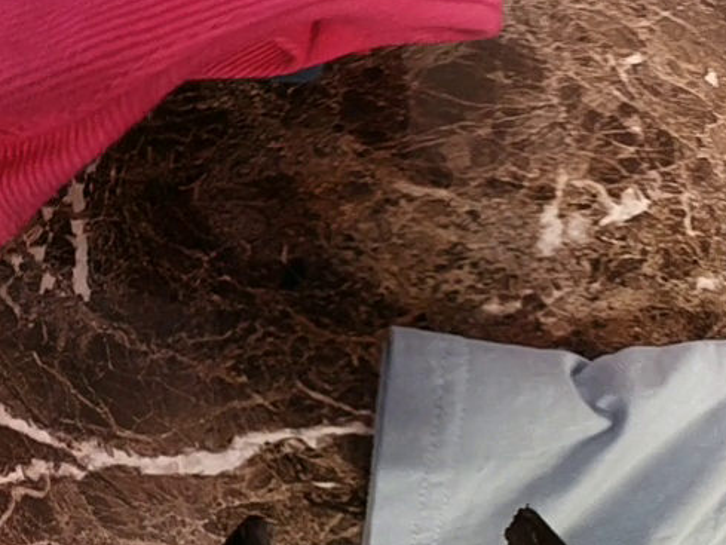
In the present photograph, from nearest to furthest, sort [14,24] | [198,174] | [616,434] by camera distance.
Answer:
[14,24], [616,434], [198,174]

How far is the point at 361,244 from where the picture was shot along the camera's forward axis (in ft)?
0.48

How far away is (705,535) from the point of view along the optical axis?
0.13m

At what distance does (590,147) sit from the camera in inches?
5.93

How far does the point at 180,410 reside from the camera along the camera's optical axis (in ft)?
0.47

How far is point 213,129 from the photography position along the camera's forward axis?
149 millimetres

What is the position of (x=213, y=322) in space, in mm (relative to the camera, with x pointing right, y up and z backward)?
(-44, -15, -145)

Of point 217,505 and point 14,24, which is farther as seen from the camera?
point 217,505

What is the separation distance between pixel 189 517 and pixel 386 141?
5.15 inches

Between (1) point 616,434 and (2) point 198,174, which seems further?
(2) point 198,174

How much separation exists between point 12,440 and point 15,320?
0.137ft

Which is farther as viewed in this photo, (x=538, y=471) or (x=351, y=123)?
(x=351, y=123)

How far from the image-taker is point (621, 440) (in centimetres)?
12.9

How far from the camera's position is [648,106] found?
0.15 meters

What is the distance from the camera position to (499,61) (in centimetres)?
15.2

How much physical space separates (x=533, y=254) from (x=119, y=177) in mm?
131

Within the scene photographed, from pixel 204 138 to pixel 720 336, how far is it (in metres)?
0.19

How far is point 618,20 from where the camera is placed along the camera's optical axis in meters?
0.15

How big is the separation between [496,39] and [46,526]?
8.90 inches

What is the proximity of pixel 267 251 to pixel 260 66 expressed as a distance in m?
0.06

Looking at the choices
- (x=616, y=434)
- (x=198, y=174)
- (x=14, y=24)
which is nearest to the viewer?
(x=14, y=24)

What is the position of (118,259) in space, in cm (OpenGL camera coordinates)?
(-7.6, 0.4, -14.6)

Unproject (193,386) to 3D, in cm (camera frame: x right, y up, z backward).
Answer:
(-5.0, -3.4, -14.3)
